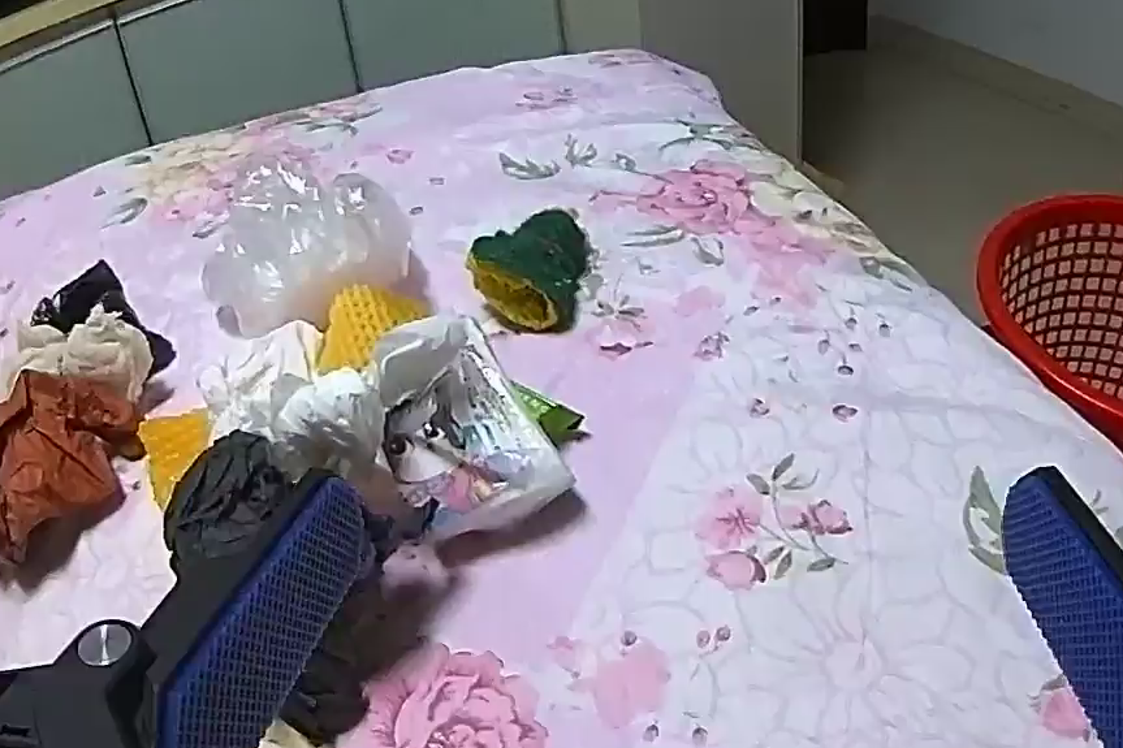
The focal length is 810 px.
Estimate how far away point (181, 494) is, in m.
0.196
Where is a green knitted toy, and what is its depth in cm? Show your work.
Pixel: (528, 271)
Opposite edges: (517, 228), (558, 329)
Apparent size = sqrt((558 - 517)^2 + (329 - 228)^2) = 109 px
Actual size: about 4.9 cm
Distance = focal length * actual size / apparent size = 810 * 4.9 / 109 = 36.4 cm
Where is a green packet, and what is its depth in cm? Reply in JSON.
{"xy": [557, 418], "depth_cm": 28.2}
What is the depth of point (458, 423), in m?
0.251
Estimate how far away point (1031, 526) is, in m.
0.100
